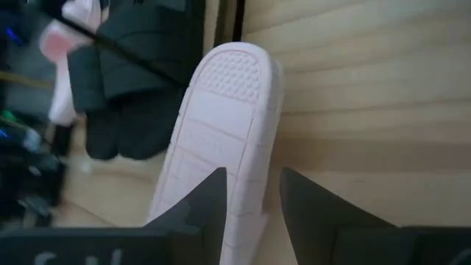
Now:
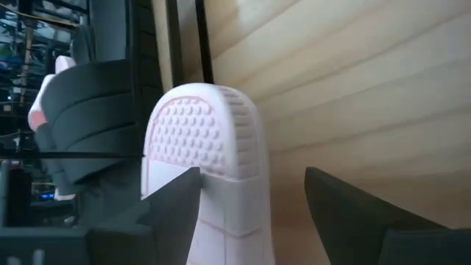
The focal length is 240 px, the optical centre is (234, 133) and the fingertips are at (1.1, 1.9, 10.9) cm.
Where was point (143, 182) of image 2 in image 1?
[183, 105]
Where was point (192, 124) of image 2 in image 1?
[238, 69]
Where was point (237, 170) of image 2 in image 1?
[265, 103]
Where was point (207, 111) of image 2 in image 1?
[253, 63]
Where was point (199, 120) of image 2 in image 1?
[245, 67]
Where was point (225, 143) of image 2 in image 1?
[262, 85]
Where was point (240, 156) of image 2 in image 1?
[270, 95]
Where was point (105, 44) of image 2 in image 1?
out of view
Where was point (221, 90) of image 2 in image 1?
[267, 51]
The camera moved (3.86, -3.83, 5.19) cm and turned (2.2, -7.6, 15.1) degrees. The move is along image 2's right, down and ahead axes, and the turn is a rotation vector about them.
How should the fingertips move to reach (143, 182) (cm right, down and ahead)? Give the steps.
Match in image 1: (183, 105)
Lens distortion: small
With the camera's turn undone = (183, 105) rotated by (-2.2, 7.6, -15.1) degrees = (211, 124)
Shift in x = 211 - 143 = 68 px
Pixels from centre = 211 - 234 = -23 px
Depth = (focal length * move right - pixels from centre * move ahead) / shift = (240 * 3.86 - (-23) * 5.19) / 68 = (926.4 - (-119.37)) / 68 = 1045.77 / 68 = 15.4 cm
Right of the camera = (x - centre x) * depth / focal length = (143 - 234) * 15.4 / 240 = -5.8 cm
Down from the camera = (y - centre y) * depth / focal length = (182 - 133) * 15.4 / 240 = 3.1 cm
From the fingertips = (right, down, depth) - fingertips = (-5.8, 3.1, 15.4) - (1.1, 1.9, 10.9) = (-6.9, 1.2, 4.5) cm
Would the fingertips close on that exact spot? no
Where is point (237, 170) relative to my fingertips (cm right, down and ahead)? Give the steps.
Match in image 1: (265, 103)
Lens distortion: small
With the camera's turn undone = (265, 103) rotated by (-2.2, 7.6, -15.1) degrees = (290, 100)
Shift in y = 100 - 170 = -70 px
Pixels from centre = 100 - 133 = -33 px
Depth = (focal length * move down - pixels from centre * move ahead) / shift = (240 * (-3.83) - (-33) * 5.19) / (-70) = (-919.2 - (-171.27)) / (-70) = -747.93 / (-70) = 10.7 cm
Right of the camera = (x - centre x) * depth / focal length = (237 - 234) * 10.7 / 240 = 0.1 cm
Down from the camera = (y - centre y) * depth / focal length = (170 - 133) * 10.7 / 240 = 1.6 cm
From the fingertips = (right, down, depth) - fingertips = (0.1, 1.6, 10.7) - (1.1, 1.9, 10.9) = (-1.0, -0.3, -0.2) cm
Would the fingertips close on that exact spot? yes
